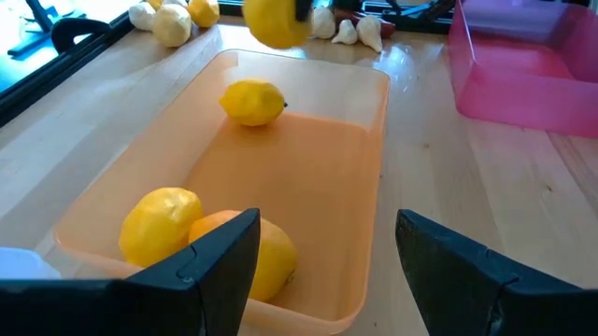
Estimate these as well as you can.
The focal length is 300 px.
[request] Approach-axis distance from fingertips to the lemon located at 159,220, please.
[reply] Approximately 7.8 centimeters.
[request] Figure out whether the lemon located at 159,220 lies left or right of the hand.
[reply] Left.
